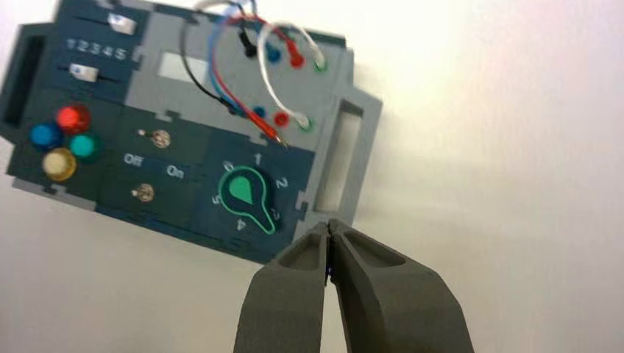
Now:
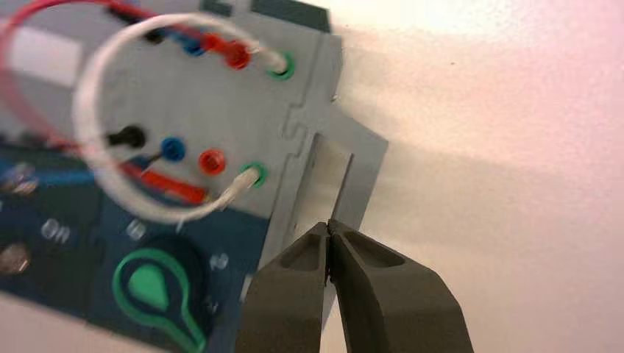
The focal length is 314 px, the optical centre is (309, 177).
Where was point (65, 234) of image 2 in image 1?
[181, 175]
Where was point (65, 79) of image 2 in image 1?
[197, 79]
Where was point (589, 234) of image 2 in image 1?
[533, 186]
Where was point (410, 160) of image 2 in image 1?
[401, 142]
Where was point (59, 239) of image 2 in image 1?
[177, 177]
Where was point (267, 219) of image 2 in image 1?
[313, 152]
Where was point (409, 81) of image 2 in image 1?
[396, 92]
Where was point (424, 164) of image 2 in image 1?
[412, 144]
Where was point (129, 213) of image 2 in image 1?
[225, 155]
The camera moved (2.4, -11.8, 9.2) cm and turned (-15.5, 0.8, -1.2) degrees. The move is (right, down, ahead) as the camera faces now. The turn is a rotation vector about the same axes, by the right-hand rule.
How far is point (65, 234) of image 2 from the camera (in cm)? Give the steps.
Match in image 1: (181, 175)
Lens distortion: small
Without the rotation = (181, 175) rotated by (15.5, -0.8, 1.2) degrees = (171, 85)
Shift in y = 85 - 234 = -149 px
Pixels from centre = 85 - 177 = -92 px
Depth = (focal length × move down - pixels from centre × move ahead) / shift = (314 × (-11.8) - (-92) × 9.2) / (-149) = (-3705.2 - (-846.4)) / (-149) = -2858.8 / (-149) = 19.2 cm
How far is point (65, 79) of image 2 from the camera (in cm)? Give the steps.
Match in image 1: (197, 79)
Lens distortion: small
Without the rotation = (197, 79) rotated by (15.5, -0.8, 1.2) degrees = (180, -29)
Shift in x = 180 - 65 = 115 px
Pixels from centre = 180 - 309 = -129 px
Depth = (focal length × move right - pixels from centre × move ahead) / shift = (314 × 2.4 - (-129) × 9.2) / 115 = (753.6 - (-1186.8)) / 115 = 1940.4 / 115 = 16.9 cm
